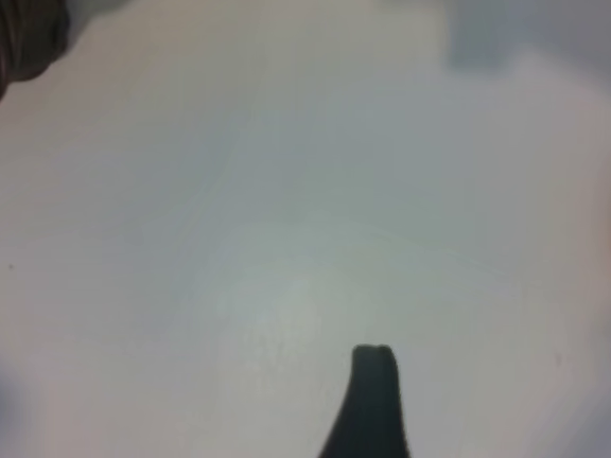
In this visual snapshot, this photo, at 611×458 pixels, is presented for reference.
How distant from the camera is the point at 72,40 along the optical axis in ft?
0.986

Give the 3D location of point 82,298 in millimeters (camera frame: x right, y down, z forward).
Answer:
(-127, 39, 312)

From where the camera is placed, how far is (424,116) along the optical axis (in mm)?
280

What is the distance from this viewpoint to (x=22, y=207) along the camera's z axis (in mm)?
313

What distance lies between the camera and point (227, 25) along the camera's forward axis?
28.9 centimetres

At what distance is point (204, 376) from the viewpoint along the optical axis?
0.308 meters

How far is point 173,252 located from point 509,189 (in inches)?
7.20

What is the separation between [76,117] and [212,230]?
0.099m

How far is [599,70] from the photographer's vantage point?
0.267 meters

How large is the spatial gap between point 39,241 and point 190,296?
92 mm

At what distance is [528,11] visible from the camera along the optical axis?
26.7 centimetres

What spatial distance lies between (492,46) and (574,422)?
0.648 feet

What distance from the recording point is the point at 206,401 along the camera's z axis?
1.014ft

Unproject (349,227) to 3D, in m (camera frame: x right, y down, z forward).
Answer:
(0.024, -0.001, 0.290)
